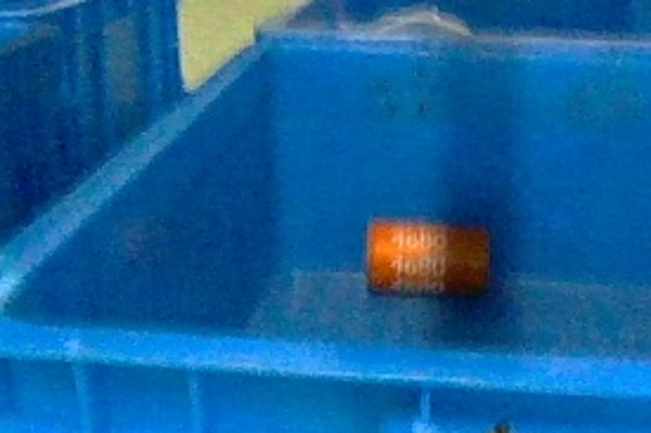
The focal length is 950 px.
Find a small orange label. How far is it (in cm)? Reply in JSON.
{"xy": [413, 256], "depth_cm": 60.8}
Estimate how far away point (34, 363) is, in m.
0.220
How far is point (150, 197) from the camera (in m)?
0.359
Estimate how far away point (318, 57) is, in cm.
60.1
